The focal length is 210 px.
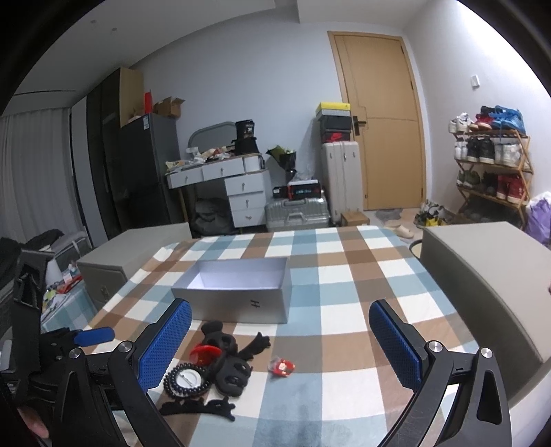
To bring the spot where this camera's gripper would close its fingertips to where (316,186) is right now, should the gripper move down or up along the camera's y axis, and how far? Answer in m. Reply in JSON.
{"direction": "up", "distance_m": 0.414}

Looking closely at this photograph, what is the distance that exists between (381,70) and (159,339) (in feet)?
8.654

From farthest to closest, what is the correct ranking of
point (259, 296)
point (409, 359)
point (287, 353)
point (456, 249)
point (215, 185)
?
1. point (215, 185)
2. point (456, 249)
3. point (259, 296)
4. point (287, 353)
5. point (409, 359)

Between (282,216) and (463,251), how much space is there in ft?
4.410

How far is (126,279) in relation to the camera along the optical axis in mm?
463

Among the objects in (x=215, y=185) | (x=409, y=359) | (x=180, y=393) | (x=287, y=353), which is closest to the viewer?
(x=409, y=359)

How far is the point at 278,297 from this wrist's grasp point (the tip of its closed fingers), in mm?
155

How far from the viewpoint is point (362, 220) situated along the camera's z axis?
4.760ft

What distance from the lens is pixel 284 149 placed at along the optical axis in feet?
5.965

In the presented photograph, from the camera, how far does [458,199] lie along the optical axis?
1464 mm

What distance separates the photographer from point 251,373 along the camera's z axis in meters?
0.217

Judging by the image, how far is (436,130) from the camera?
156.6 centimetres

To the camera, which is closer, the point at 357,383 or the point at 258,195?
the point at 357,383

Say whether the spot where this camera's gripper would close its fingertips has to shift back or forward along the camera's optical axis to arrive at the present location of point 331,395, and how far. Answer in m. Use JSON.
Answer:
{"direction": "forward", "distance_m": 0.045}

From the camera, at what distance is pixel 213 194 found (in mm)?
2237

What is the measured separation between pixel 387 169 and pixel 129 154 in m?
2.792

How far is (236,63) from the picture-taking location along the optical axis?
1684 mm

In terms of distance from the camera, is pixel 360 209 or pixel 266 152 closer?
pixel 360 209

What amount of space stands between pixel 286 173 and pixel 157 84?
6.865ft

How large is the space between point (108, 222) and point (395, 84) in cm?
385.2

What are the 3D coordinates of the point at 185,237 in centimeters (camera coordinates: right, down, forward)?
(-36.5, -0.7, 74.5)

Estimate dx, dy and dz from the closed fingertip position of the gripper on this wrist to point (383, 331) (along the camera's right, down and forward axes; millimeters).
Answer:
(48, 8, -43)

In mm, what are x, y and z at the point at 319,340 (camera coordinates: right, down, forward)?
(50, 134, 253)

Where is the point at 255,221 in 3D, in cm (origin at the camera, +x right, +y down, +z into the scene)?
(-23.5, -15.3, 188.9)

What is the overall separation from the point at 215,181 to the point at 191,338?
6.969ft

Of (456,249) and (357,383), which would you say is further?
(456,249)

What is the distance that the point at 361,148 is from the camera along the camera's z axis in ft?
6.423
